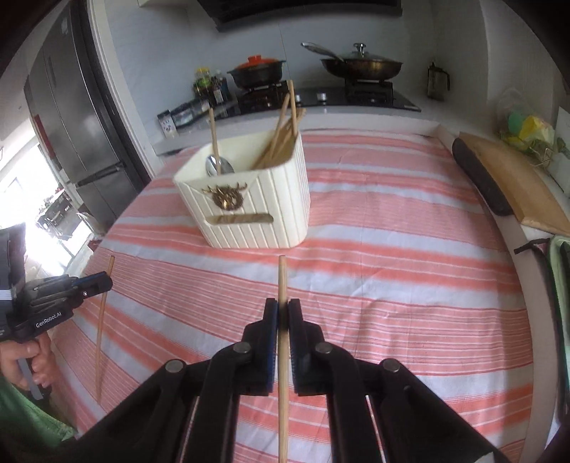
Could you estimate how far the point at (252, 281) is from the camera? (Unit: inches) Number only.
11.0
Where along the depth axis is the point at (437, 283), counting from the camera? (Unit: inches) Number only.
8.7
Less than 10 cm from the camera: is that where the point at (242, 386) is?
yes
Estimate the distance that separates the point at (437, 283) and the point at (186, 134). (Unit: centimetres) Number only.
84.3
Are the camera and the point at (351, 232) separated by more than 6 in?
yes
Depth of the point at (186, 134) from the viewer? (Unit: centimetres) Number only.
67.5
